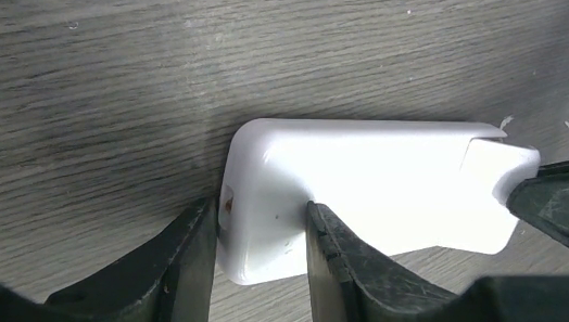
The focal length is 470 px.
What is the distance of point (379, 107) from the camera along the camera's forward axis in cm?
17.8

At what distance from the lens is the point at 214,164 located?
14.6 cm

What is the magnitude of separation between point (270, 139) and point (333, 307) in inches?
2.48

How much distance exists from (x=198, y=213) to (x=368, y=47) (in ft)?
0.273

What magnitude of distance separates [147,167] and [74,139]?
2.2 cm

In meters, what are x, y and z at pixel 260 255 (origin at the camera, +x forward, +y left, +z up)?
(0.148, 0.008, -0.030)

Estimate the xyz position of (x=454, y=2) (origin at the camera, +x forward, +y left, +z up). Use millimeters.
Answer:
(178, -64, 60)

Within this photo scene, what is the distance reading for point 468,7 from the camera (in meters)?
0.184

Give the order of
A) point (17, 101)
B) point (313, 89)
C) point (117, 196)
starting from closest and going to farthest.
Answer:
point (17, 101) < point (117, 196) < point (313, 89)

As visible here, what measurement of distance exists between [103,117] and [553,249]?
0.325m

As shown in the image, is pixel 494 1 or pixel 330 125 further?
pixel 494 1

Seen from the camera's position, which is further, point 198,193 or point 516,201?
point 516,201

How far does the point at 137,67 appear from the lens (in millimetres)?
120

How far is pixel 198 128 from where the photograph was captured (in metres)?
0.138

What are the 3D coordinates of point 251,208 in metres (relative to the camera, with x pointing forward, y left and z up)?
(0.139, 0.010, -0.014)

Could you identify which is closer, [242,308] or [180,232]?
[180,232]

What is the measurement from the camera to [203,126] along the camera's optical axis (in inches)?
5.44

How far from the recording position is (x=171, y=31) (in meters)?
0.122

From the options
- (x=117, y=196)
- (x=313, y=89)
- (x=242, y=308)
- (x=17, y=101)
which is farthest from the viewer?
(x=242, y=308)

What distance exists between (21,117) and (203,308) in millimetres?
64

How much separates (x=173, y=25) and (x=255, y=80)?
0.103 feet

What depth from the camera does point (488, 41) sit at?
199 millimetres

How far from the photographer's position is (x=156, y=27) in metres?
0.119
